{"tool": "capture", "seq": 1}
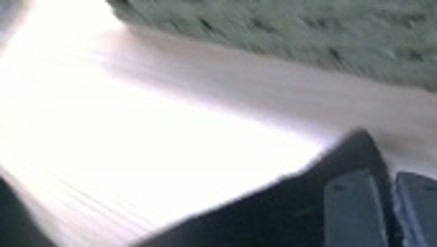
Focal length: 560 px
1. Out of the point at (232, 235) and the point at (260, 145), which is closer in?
point at (232, 235)
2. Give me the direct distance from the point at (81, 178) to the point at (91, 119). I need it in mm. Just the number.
27
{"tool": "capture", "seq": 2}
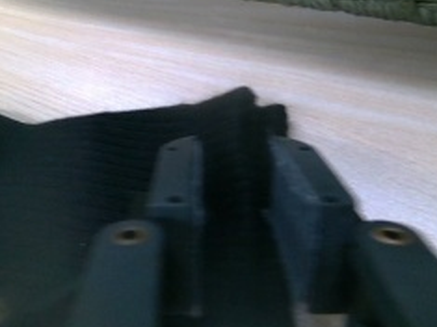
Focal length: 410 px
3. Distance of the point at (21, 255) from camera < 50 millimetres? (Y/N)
N
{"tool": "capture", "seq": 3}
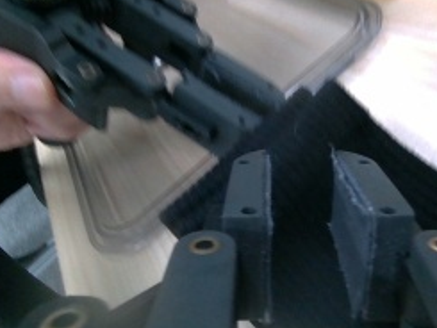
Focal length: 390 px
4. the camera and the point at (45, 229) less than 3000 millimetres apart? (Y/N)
Y
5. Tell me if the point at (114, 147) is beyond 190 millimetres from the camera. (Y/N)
Y
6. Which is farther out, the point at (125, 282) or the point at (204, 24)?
point at (204, 24)
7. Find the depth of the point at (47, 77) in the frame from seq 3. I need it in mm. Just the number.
158
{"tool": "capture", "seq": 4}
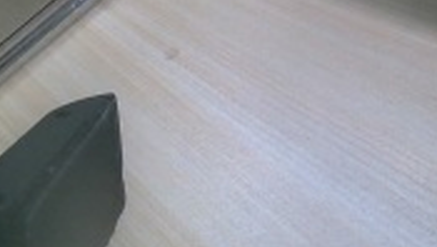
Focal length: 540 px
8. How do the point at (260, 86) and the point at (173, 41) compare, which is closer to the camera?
point at (260, 86)
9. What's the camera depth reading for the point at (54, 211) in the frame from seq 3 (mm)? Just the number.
267
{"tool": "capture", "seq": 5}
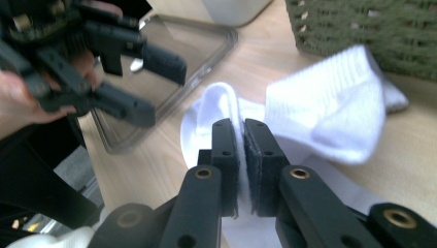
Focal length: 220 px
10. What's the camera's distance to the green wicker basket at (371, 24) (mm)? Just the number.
138
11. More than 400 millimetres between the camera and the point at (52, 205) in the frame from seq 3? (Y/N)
N
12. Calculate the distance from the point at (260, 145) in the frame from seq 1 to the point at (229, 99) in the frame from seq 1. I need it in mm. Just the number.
25
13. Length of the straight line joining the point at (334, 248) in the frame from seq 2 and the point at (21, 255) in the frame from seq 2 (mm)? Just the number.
88
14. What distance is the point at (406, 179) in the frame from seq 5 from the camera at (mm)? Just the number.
116
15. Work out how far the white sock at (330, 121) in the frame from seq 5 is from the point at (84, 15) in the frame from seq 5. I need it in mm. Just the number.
202
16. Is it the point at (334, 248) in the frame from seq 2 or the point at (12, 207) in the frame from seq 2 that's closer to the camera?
point at (334, 248) in the frame from seq 2
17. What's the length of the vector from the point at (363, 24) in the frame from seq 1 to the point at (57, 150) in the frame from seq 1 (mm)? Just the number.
127
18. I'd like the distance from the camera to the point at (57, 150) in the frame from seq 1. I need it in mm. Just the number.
218
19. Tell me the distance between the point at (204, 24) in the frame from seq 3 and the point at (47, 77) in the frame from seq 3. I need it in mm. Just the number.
182
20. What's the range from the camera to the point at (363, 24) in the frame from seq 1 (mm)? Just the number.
139
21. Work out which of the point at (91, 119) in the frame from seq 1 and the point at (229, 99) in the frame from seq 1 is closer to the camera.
point at (229, 99) in the frame from seq 1
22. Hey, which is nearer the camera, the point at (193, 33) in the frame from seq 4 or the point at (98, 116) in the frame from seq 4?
point at (98, 116) in the frame from seq 4
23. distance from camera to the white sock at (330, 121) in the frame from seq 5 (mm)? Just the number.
113
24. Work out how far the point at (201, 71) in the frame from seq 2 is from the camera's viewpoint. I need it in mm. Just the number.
148
